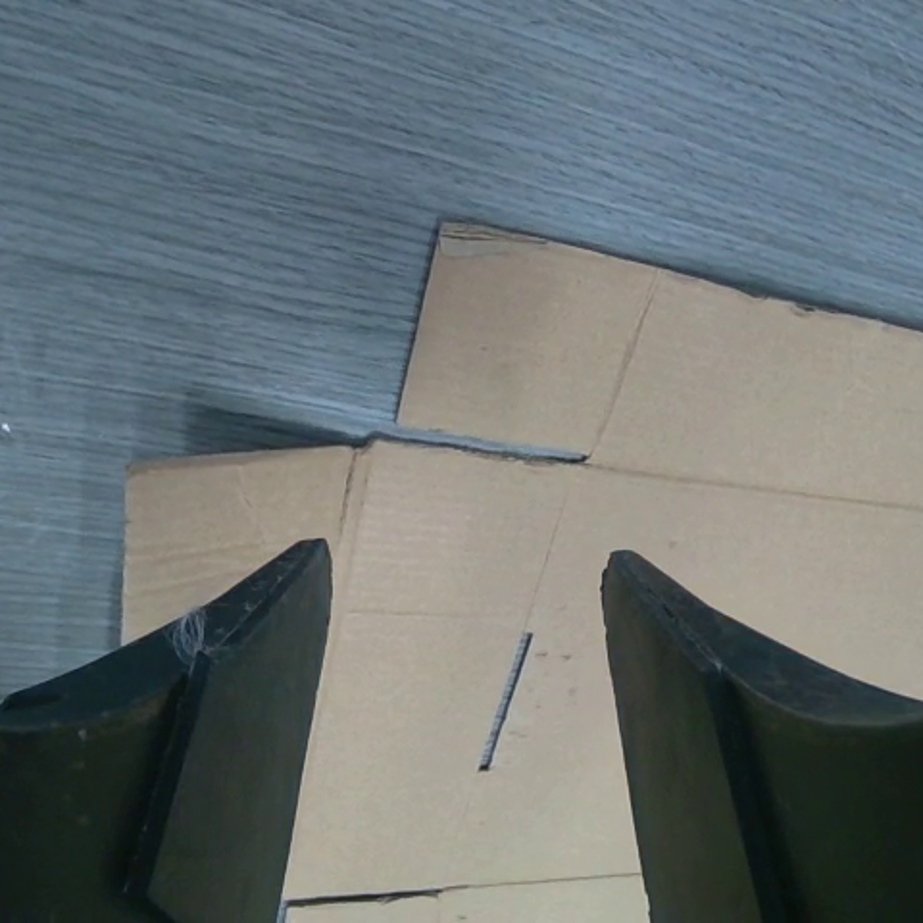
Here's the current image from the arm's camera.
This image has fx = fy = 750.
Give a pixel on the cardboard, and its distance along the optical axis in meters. (758, 481), 0.241 meters
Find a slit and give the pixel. (504, 700)
